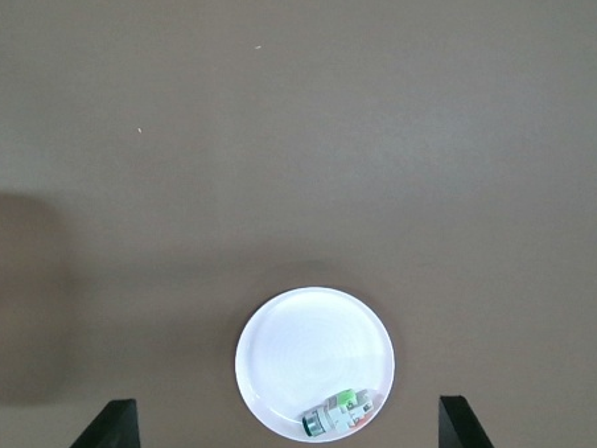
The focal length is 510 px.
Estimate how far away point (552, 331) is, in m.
0.604
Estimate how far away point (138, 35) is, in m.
0.583
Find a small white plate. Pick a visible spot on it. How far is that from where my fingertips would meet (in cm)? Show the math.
Where the fingertips would meet: at (288, 407), depth ≈ 16.4 cm
Small white plate: at (315, 344), depth ≈ 60.4 cm
Forward = object depth - fingertip depth = 60.4 - 16.4 = 44.0 cm
Right of the fingertips ≈ 0.2 cm
Down from the fingertips ≈ 8.5 cm
Straight-line distance = sqrt(forward^2 + right^2 + down^2) = sqrt(44.0^2 + 0.2^2 + 8.5^2) = 44.8 cm
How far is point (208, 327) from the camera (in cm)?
60.5
